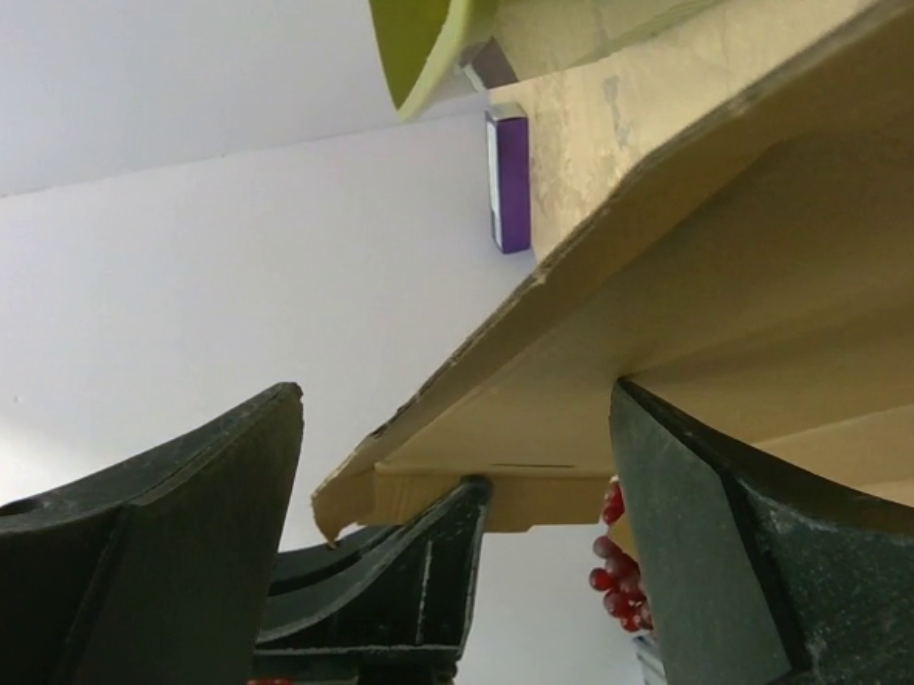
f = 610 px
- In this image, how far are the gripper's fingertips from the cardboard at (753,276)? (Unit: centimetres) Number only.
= 7
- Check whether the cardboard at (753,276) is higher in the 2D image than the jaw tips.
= yes
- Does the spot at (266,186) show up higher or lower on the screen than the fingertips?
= higher
